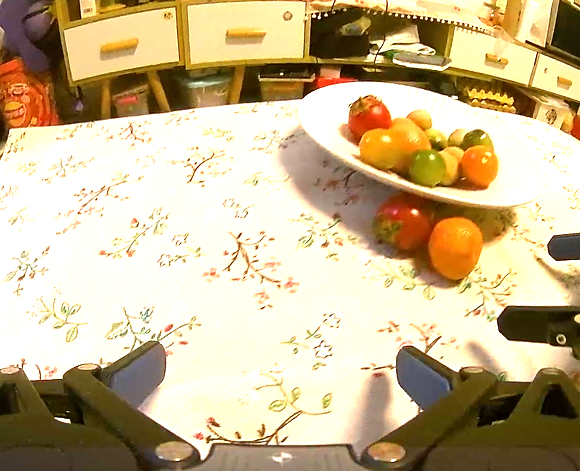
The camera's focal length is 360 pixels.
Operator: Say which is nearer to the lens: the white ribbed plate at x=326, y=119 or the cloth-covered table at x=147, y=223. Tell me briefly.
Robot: The cloth-covered table, by the look of it.
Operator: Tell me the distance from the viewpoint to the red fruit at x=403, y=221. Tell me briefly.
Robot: It's roughly 0.205 metres from the lens.
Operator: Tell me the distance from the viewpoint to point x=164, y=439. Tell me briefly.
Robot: Around 0.060 metres.
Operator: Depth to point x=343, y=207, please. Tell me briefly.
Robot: About 0.248 metres from the camera.
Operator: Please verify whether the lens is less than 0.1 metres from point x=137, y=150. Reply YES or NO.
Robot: NO
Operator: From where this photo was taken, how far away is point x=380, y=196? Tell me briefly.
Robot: It's 0.260 metres away.
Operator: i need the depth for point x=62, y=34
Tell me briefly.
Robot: It's 0.815 metres away.
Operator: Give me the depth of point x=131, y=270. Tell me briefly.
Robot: I'd estimate 0.196 metres.
